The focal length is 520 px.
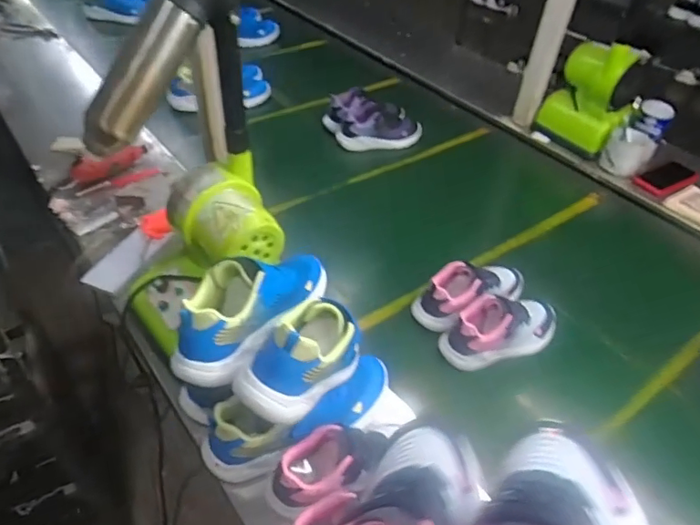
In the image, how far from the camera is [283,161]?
4.420ft

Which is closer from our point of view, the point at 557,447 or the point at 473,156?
the point at 557,447

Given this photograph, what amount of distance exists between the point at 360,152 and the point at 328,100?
0.489 feet

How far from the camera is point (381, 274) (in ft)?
5.659

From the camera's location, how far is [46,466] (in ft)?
3.362

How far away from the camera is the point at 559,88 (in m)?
1.246

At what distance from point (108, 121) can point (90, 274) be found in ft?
1.208

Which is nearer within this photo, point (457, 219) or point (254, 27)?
point (457, 219)

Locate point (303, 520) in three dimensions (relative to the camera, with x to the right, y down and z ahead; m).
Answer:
(-0.049, 0.272, 0.550)

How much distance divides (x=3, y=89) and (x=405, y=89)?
1.142 meters

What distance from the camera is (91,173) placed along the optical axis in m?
1.030

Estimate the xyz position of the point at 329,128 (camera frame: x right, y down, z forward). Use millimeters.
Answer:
(-50, -323, 1266)

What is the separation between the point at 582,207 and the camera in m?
1.085

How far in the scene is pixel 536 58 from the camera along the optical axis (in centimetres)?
116.5

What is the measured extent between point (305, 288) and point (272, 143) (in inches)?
28.67

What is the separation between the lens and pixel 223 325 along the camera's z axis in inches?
22.64

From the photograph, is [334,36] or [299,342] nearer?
[299,342]

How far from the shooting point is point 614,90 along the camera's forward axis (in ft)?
3.636

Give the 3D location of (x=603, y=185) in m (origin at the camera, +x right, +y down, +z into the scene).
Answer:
(0.563, -0.171, 1.174)

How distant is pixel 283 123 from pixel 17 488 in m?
0.981

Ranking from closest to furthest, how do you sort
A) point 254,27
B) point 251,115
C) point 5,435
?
point 5,435
point 251,115
point 254,27

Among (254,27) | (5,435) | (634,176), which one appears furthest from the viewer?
(254,27)

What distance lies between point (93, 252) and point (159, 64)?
1.449 feet
